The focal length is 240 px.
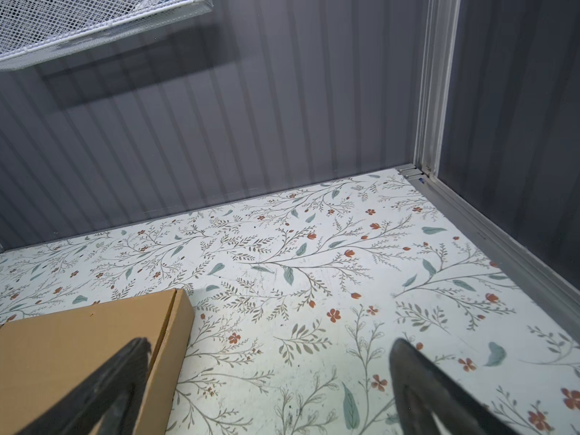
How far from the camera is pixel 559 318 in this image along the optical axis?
28.7 centimetres

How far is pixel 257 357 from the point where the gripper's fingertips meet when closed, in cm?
21.9

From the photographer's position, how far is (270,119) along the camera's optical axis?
0.532 m

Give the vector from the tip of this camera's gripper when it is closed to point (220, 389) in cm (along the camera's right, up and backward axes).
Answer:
(-6.6, -12.7, -16.9)

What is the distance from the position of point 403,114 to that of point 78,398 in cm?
62.7

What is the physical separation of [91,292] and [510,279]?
0.643 metres

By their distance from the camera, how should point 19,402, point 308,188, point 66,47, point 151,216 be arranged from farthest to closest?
1. point 151,216
2. point 308,188
3. point 66,47
4. point 19,402

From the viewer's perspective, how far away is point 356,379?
253 mm

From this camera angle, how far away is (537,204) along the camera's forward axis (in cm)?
36.2

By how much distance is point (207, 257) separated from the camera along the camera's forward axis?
442mm

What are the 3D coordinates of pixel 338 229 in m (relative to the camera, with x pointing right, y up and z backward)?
(0.081, -0.019, -0.437)

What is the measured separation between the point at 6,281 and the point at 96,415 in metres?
0.734

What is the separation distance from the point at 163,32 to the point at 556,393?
68.2 cm

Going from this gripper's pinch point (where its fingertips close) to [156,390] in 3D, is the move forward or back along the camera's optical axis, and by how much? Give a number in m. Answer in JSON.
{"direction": "forward", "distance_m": 0.140}

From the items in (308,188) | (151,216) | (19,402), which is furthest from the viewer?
(151,216)

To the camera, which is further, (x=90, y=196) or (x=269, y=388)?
(x=90, y=196)

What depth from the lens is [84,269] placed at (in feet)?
1.584

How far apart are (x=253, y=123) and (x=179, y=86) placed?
0.545ft

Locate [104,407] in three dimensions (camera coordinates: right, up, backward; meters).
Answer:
(-0.052, -0.050, -0.065)

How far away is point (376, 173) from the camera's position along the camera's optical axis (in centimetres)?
56.0

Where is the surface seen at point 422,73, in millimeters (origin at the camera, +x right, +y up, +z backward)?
(261, 269, -507)

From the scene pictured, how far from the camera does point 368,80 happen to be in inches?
20.01

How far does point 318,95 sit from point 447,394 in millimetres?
526

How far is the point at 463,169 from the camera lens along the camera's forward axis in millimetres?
494

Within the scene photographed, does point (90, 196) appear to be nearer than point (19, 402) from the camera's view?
No

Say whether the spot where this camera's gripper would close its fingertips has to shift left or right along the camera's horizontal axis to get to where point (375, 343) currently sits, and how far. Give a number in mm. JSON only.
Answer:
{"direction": "right", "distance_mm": 100}

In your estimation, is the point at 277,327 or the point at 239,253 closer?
the point at 277,327
